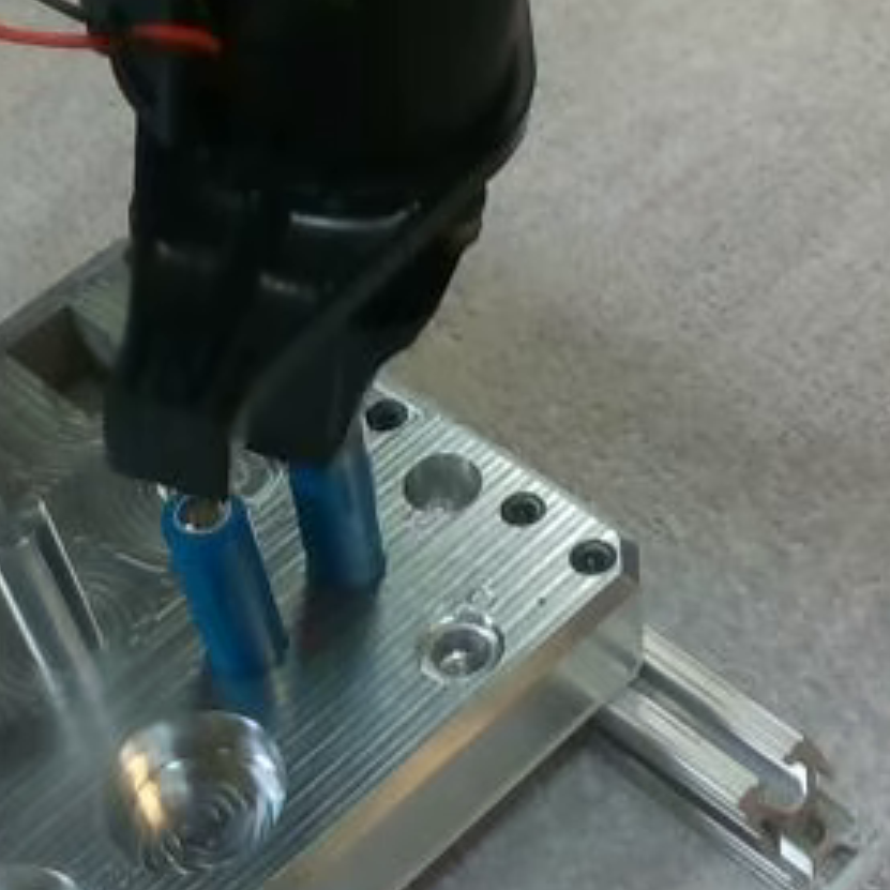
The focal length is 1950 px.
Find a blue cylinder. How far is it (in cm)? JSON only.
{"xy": [210, 541], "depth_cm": 39.0}
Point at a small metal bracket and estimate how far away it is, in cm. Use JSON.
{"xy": [740, 766], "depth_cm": 43.0}
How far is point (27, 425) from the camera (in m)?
0.480
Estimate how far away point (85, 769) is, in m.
0.417
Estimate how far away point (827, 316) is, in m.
0.538
